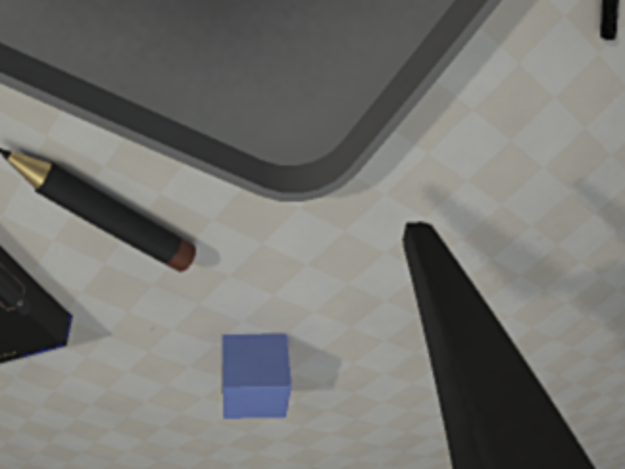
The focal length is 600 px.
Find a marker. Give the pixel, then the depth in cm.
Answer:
(102, 210), 25.4 cm

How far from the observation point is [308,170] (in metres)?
0.26

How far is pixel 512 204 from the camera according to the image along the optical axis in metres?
0.30

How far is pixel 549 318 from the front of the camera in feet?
1.26

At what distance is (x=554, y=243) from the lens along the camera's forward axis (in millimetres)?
329

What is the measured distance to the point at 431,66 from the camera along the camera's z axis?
0.21 m

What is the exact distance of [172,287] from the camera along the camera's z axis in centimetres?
31.5

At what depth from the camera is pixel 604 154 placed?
0.28 meters
